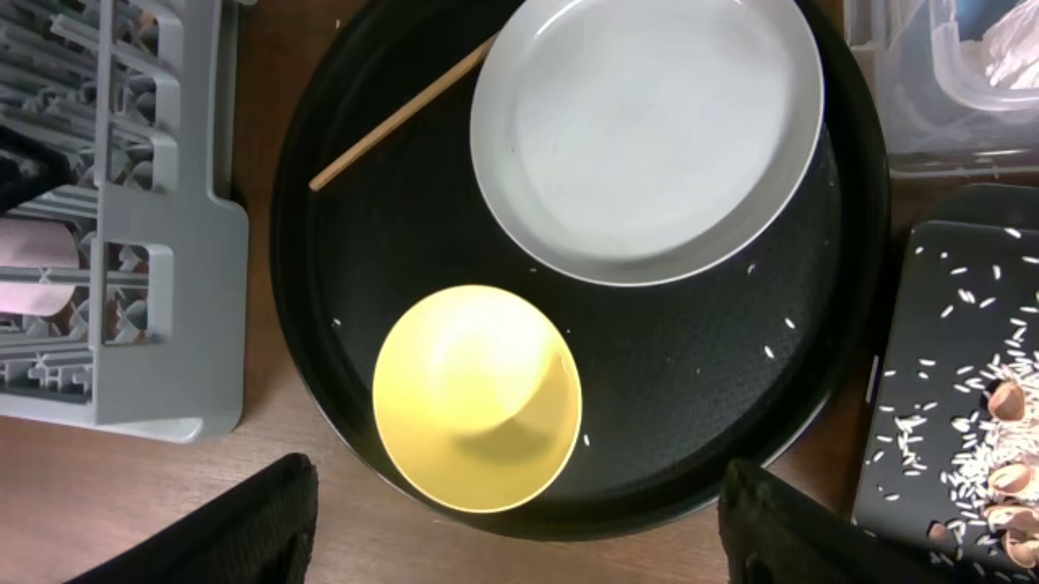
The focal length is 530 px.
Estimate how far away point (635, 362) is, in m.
0.299
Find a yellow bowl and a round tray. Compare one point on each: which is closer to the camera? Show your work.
Yellow bowl: pixel (478, 383), depth ≈ 31.8 cm
Round tray: pixel (698, 403), depth ≈ 28.7 cm
Depths: 28.7 < 31.8
Answer: round tray
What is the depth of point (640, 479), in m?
0.295
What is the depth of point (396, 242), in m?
0.352
